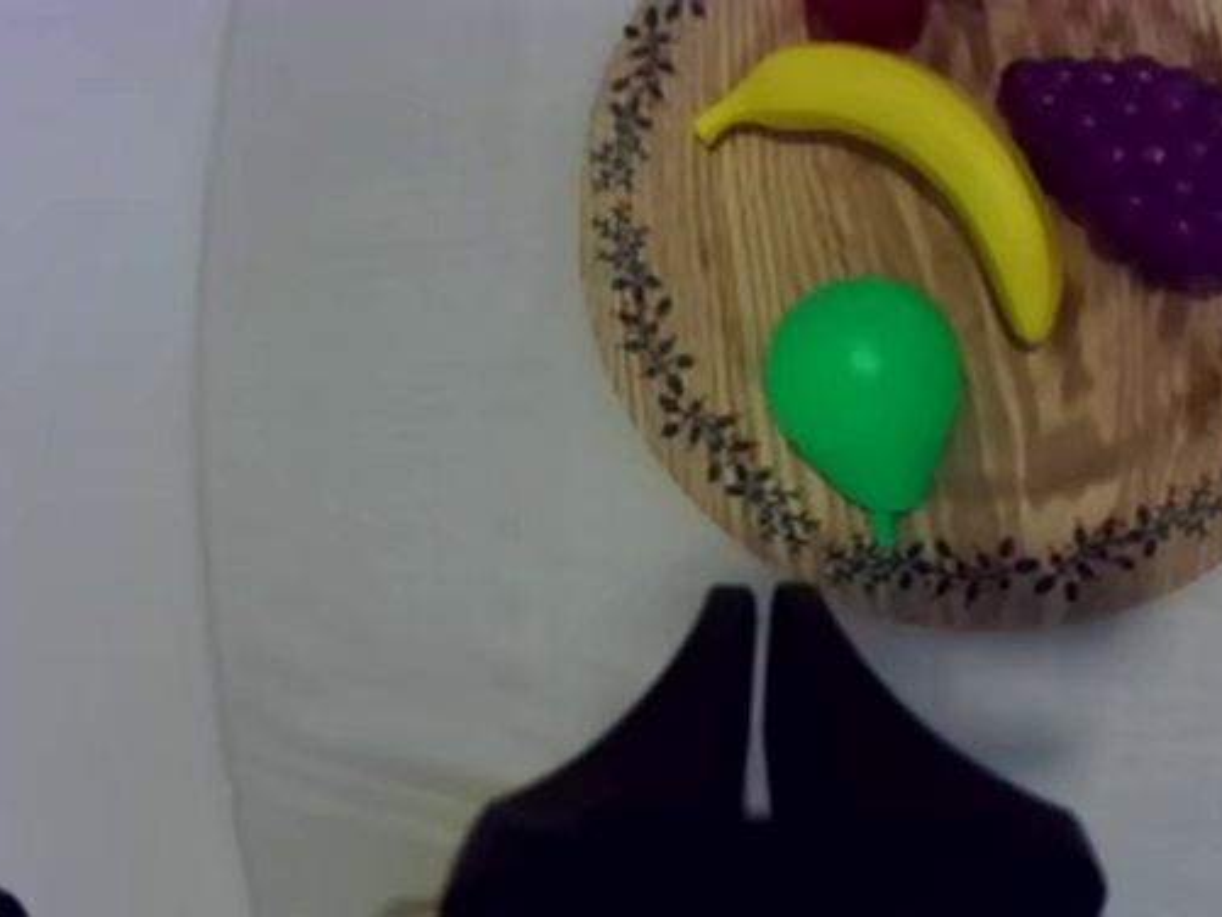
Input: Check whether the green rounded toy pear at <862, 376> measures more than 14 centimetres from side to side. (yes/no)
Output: no
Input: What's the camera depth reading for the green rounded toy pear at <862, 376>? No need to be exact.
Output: approx. 31 centimetres
